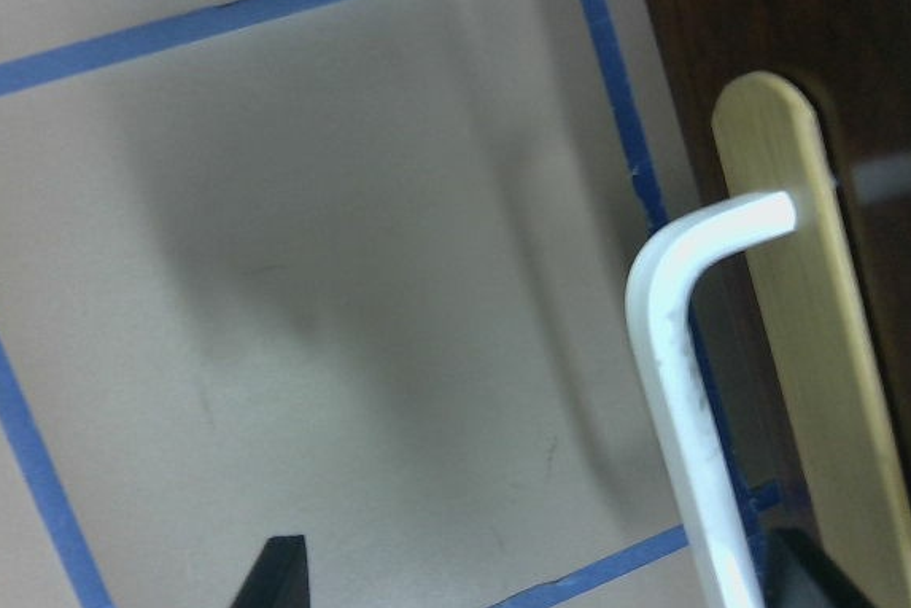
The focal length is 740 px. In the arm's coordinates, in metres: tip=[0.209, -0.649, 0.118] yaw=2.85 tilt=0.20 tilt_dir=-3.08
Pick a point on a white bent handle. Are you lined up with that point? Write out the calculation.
White bent handle: pixel (719, 231)
Going straight down, the gripper lands at: (447, 423)
Gap right in the picture ≈ 0.047 m
Gap up in the picture ≈ 0.067 m
Picture right, in the arm's axes = (cos(yaw), sin(yaw)) = (cos(2.85), sin(2.85)) = (-0.958, 0.287)
Picture up, in the arm's axes = (-sin(yaw), cos(yaw)) = (-0.287, -0.958)
Move = gap right * picture right + gap up * picture up = 0.047 * (-0.958, 0.287) + 0.067 * (-0.287, -0.958) = (-0.064, -0.051) m
New position = tip + move = (0.209, -0.649) + (-0.064, -0.051) = (0.145, -0.700) m
Distance to move = sqrt((-0.064)^2 + (-0.051)^2) = 0.082 m
Lined up (within 0.02 m)? 0.082 >= 0.02, so no
